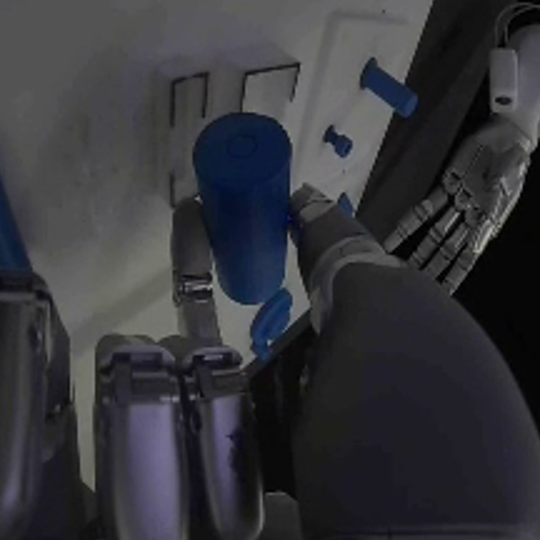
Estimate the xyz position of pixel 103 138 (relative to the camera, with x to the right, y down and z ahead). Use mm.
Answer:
(-68, -44, 125)

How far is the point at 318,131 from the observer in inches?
9.23

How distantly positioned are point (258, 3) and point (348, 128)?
14.0 cm

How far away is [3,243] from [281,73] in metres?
0.132

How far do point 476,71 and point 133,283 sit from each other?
60.6 centimetres

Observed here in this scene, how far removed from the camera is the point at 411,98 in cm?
21.1

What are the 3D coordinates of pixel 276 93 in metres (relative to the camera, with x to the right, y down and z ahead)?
(0.003, -0.071, 0.161)

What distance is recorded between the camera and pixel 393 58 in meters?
0.257

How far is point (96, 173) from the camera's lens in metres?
0.131

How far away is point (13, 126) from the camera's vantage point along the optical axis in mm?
93

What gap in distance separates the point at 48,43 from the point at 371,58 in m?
0.213

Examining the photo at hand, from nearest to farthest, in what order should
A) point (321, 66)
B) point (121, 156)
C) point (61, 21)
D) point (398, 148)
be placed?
1. point (61, 21)
2. point (121, 156)
3. point (321, 66)
4. point (398, 148)

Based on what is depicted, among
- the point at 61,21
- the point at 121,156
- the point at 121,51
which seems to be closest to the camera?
the point at 61,21

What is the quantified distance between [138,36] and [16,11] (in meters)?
0.047

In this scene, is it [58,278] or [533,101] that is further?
[533,101]

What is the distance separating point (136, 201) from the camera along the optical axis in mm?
157

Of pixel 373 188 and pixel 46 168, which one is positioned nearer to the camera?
pixel 46 168

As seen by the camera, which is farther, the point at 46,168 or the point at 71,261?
the point at 71,261

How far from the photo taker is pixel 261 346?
0.378m

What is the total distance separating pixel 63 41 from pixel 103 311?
120 mm

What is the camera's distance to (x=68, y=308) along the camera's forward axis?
0.509ft

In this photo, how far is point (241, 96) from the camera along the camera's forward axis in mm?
145

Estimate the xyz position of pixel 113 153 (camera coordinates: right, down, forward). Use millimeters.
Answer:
(-67, -41, 133)
